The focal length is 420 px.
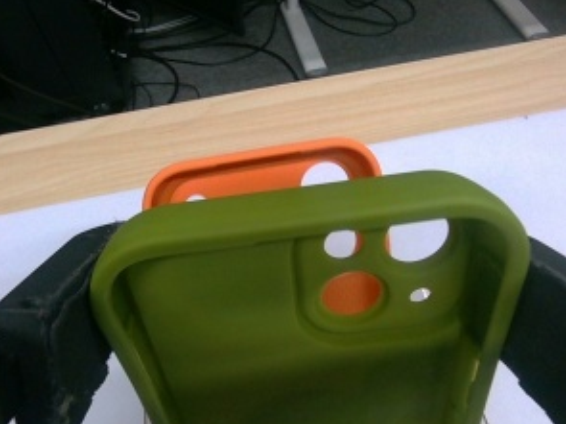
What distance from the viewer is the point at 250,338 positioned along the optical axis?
0.276ft

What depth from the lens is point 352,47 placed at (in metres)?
1.417

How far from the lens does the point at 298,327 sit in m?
0.083

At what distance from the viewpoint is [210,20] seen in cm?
132.4

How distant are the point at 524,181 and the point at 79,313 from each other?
266 millimetres

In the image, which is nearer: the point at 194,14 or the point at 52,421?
the point at 52,421

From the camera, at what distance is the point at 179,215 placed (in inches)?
2.81

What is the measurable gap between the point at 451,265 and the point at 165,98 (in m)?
1.361

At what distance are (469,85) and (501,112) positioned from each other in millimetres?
35

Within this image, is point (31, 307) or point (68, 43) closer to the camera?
point (31, 307)

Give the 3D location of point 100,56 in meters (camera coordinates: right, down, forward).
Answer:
(-0.499, -0.425, 1.116)

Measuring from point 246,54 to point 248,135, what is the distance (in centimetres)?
120.3

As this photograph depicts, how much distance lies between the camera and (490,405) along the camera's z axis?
0.192 m

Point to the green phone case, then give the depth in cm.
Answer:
[306,371], 9.1 cm

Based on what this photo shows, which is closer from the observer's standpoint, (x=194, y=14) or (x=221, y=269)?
(x=221, y=269)

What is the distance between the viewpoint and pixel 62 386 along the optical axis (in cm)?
6.5

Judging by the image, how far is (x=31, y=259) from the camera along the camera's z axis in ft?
0.786

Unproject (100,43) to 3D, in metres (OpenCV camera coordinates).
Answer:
(-0.486, -0.450, 1.087)
